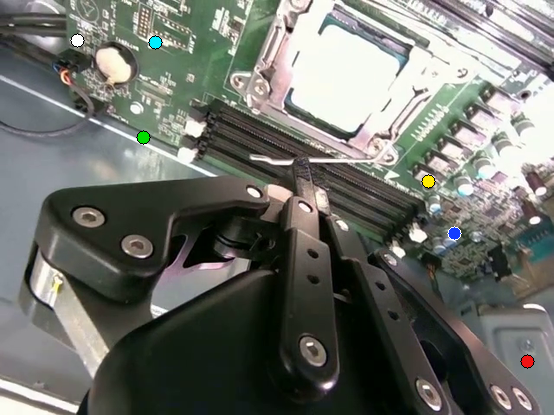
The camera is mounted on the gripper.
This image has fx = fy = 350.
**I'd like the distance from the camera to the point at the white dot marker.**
187 mm

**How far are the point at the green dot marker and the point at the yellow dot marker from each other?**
176 mm

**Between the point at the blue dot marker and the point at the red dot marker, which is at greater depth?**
The point at the blue dot marker

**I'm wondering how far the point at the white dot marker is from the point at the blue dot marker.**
253 mm

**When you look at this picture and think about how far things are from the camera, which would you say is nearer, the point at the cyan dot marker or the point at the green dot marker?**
The point at the cyan dot marker

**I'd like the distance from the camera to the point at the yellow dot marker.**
195 mm

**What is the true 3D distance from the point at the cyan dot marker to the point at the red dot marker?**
254 mm

